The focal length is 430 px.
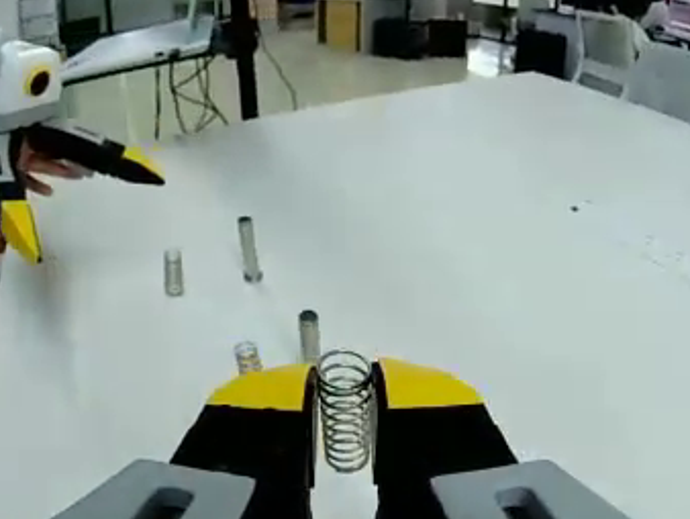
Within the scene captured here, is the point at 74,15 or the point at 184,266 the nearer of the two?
the point at 184,266

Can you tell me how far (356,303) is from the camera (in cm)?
33.9

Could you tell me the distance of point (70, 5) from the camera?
4008 mm

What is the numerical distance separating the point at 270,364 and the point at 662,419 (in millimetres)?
276

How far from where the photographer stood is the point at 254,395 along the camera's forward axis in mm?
95

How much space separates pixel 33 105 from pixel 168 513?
0.346 metres

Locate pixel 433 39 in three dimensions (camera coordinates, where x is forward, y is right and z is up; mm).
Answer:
(4767, 1134, 2671)

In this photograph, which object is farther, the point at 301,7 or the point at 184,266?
the point at 301,7

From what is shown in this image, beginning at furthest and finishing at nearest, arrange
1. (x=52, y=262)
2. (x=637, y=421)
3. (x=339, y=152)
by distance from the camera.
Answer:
1. (x=339, y=152)
2. (x=52, y=262)
3. (x=637, y=421)

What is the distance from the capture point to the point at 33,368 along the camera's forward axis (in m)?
0.258

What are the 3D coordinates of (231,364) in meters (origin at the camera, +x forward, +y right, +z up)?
(0.287, -0.077, -0.075)

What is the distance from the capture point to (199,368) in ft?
0.923

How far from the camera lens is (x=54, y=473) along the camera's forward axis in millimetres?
196

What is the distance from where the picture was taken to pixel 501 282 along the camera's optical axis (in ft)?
1.165

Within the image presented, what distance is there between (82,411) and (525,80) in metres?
1.142

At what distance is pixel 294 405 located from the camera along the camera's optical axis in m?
0.092

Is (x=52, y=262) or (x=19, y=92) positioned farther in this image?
(x=52, y=262)

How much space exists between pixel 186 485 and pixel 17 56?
1.121 ft

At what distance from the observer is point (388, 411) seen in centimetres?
9.1

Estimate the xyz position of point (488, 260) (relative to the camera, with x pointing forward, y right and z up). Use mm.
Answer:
(381, 131, -4)

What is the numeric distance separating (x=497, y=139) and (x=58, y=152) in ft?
1.954

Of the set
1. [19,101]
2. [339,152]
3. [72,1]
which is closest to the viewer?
[19,101]

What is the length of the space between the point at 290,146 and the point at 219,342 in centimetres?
37.7
